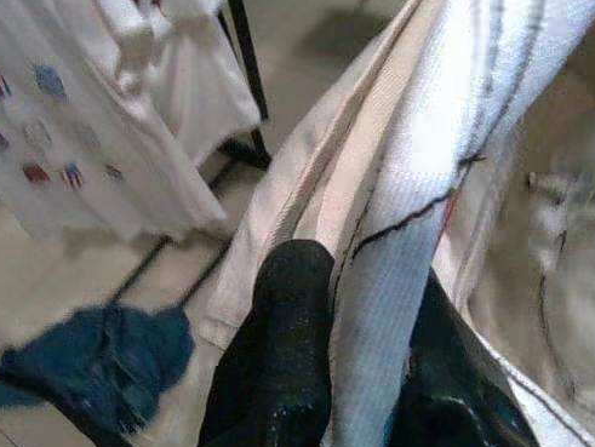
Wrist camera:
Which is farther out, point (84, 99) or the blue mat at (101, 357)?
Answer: the blue mat at (101, 357)
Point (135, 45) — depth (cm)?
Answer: ~59.0 centimetres
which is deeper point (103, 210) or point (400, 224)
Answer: point (103, 210)
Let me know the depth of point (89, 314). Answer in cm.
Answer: ~98.5 centimetres
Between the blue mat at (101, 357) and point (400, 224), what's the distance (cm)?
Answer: ~98.6 centimetres
